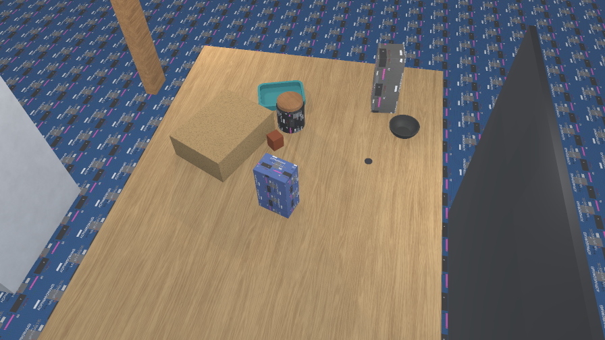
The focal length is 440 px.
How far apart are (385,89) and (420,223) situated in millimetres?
420

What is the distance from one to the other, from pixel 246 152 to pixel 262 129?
8.4cm

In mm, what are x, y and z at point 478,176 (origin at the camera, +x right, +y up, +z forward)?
(663, -24, 1654)

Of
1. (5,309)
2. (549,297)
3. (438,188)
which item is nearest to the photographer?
(549,297)

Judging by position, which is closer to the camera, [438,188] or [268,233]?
[268,233]

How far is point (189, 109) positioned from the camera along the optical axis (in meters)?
1.402

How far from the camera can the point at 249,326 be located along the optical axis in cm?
96.4

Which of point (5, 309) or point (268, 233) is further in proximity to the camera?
point (5, 309)

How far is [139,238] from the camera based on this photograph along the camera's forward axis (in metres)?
1.109

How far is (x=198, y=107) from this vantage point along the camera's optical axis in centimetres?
140.7

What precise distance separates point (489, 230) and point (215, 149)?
2.961 ft

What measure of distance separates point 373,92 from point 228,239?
0.624 meters

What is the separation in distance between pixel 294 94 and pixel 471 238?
0.873 metres

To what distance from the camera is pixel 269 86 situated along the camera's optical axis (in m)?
1.447

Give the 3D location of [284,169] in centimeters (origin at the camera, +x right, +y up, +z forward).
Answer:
(-4.2, 0.1, 104.2)

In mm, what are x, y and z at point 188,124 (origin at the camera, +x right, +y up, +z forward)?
(-322, 129, 1244)

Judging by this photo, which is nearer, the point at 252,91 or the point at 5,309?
the point at 252,91

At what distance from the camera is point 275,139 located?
1.253m

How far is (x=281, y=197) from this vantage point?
107.4cm

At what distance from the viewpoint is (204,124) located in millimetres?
1243

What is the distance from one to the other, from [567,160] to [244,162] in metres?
1.889

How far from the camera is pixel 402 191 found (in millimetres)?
1181

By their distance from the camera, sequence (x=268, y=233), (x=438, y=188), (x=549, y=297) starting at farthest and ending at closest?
(x=438, y=188) > (x=268, y=233) > (x=549, y=297)
